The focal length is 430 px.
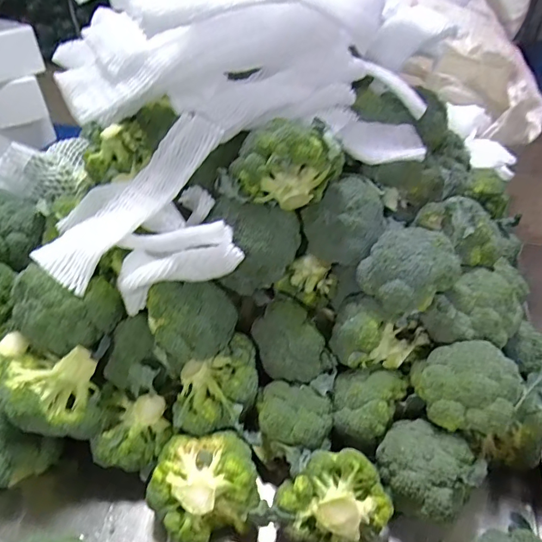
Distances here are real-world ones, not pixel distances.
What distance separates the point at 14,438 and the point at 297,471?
13.77 inches

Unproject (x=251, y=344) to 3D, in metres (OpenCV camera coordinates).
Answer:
(-0.026, 0.097, 0.565)

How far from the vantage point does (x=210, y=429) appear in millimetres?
526

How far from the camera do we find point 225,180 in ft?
1.701

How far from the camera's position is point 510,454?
527mm

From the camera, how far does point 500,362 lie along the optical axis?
0.495 m

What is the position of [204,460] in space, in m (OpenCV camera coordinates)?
(-0.080, 0.228, 0.515)

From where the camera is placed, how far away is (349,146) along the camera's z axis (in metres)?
0.597

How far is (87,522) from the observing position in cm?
52.4

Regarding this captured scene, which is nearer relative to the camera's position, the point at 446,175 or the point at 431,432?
the point at 431,432

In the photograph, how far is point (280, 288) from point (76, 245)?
10.65 inches

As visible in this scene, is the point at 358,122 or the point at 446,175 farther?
the point at 446,175

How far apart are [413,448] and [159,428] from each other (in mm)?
305

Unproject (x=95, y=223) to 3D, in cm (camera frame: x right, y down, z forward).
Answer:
(-19.7, -5.3, 48.5)

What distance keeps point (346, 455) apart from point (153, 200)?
1.187ft

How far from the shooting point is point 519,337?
1.985 ft

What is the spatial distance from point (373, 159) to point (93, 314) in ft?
1.394

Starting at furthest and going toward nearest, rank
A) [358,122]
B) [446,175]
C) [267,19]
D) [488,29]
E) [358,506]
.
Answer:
1. [488,29]
2. [446,175]
3. [358,122]
4. [267,19]
5. [358,506]

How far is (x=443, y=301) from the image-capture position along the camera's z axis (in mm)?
552

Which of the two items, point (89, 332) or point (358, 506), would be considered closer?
point (358, 506)

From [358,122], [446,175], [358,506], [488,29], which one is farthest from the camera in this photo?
[488,29]

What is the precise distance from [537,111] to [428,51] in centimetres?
60.9

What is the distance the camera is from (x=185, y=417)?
20.70 inches
